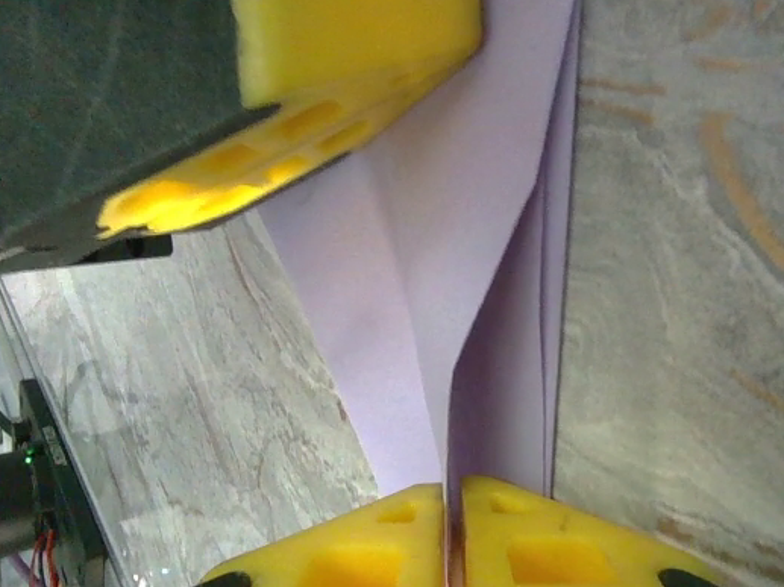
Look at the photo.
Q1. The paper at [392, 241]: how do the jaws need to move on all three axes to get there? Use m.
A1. Left: 0.012 m; up: 0.031 m; forward: 0.036 m.

